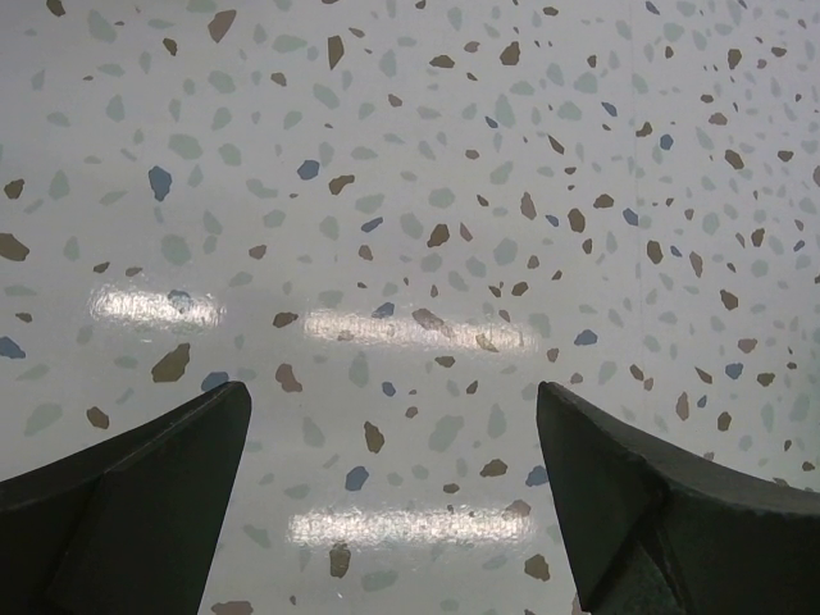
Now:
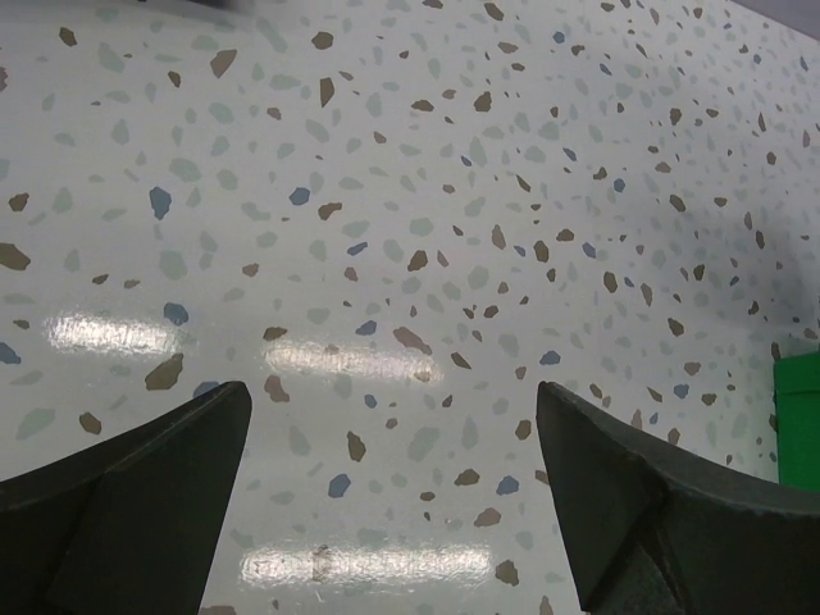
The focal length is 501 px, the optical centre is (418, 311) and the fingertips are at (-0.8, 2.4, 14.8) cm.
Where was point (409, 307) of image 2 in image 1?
[429, 286]
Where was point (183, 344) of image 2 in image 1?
[190, 333]
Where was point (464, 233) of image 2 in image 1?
[489, 203]
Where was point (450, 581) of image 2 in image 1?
[476, 576]
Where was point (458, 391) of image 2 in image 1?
[483, 376]
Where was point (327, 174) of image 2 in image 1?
[338, 144]
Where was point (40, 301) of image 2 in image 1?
[41, 293]
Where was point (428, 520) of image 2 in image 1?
[452, 514]
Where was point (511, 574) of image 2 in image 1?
[542, 569]
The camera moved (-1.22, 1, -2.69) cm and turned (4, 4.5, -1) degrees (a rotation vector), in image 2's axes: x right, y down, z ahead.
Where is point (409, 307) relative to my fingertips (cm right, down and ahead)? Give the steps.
Same point in image 1: (429, 286)
Lens distortion: small
Without the rotation = (429, 286) rotated by (-4, -4.5, 1) degrees = (390, 321)
Parallax in x = 390 - 409 = -19 px
Pixels from centre = 390 - 418 = -28 px
Depth = (focal length * move right - pixels from centre * move ahead) / parallax = (501 * (-1.22) - (-28) * (-2.69)) / (-19) = (-611.22 - 75.32) / (-19) = -686.54 / (-19) = 36.1 cm
Right of the camera = (x - centre x) * depth / focal length = (409 - 418) * 36.1 / 501 = -0.6 cm
Down from the camera = (y - centre y) * depth / focal length = (307 - 311) * 36.1 / 501 = -0.3 cm
From the fingertips = (right, down, depth) - fingertips = (-0.6, -0.3, 36.1) - (-0.8, 2.4, 14.8) = (0.2, -2.7, 21.3) cm
Would the fingertips close on that exact spot? no
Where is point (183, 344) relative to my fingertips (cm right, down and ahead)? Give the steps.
Same point in image 1: (190, 333)
Lens distortion: small
Without the rotation = (190, 333) rotated by (-4, -4.5, 1) degrees = (139, 365)
Parallax in x = 139 - 183 = -44 px
Pixels from centre = 139 - 418 = -279 px
Depth = (focal length * move right - pixels from centre * move ahead) / parallax = (501 * (-1.22) - (-279) * (-2.69)) / (-44) = (-611.22 - 750.51) / (-44) = -1361.73 / (-44) = 30.9 cm
Right of the camera = (x - centre x) * depth / focal length = (183 - 418) * 30.9 / 501 = -14.5 cm
Down from the camera = (y - centre y) * depth / focal length = (344 - 311) * 30.9 / 501 = 2.0 cm
From the fingertips = (right, down, depth) - fingertips = (-14.5, 2.0, 30.9) - (-0.8, 2.4, 14.8) = (-13.7, -0.4, 16.1) cm
Would the fingertips close on that exact spot? no
